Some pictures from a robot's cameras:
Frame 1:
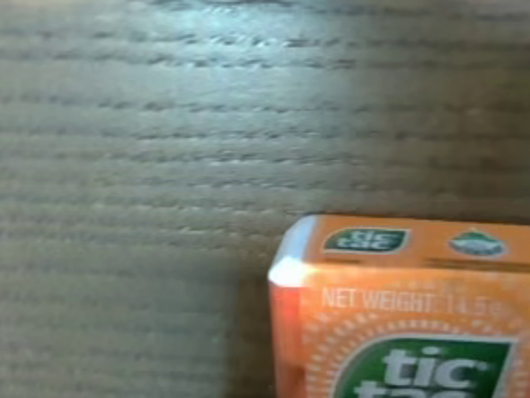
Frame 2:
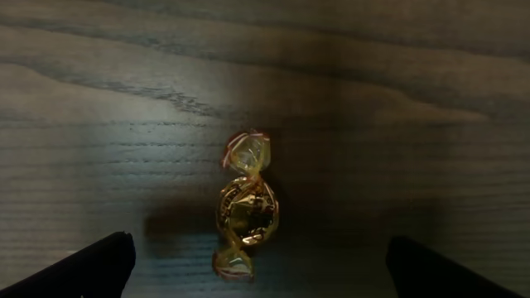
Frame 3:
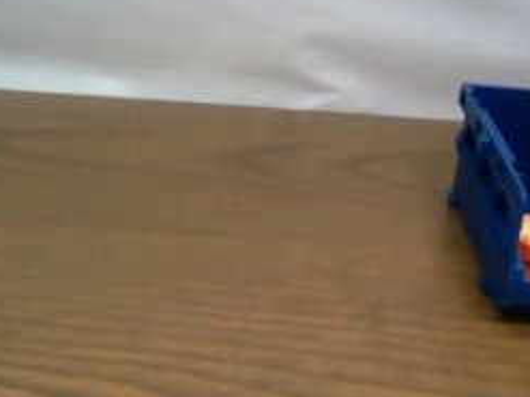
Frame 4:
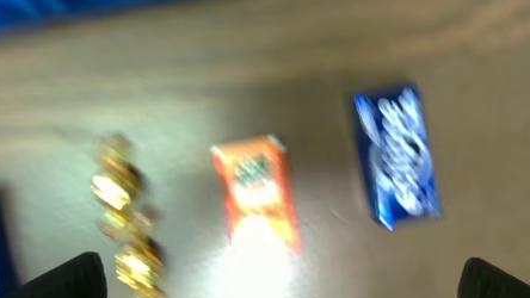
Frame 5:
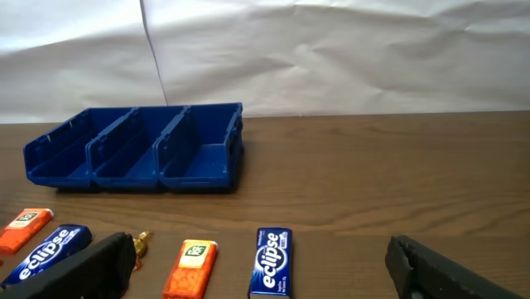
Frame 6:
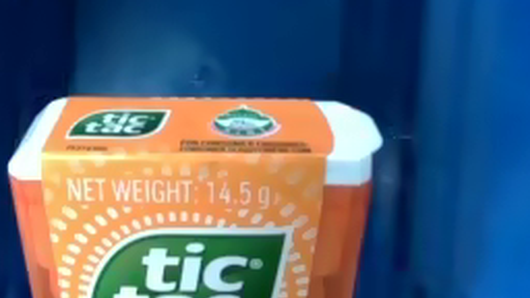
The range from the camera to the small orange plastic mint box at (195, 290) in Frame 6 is 7.0 cm.
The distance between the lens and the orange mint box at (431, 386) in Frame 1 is 6.9 cm.
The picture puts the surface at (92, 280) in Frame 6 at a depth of 6.9 cm.
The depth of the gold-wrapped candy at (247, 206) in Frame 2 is 9.5 cm.
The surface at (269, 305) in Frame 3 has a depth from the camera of 38.6 cm.
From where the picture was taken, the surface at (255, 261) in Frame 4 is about 23.5 cm away.
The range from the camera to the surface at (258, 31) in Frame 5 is 49.6 cm.
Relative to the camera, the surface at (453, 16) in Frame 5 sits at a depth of 49.1 cm.
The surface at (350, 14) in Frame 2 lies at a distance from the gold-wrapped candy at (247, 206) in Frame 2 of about 7.7 cm.
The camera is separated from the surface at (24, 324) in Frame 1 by 9.6 cm.
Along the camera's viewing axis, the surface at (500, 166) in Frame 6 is 21.3 cm out.
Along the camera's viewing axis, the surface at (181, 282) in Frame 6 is 7.0 cm out.
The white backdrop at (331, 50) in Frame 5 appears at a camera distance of 50.9 cm.
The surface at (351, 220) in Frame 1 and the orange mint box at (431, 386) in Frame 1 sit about 2.4 cm from each other.
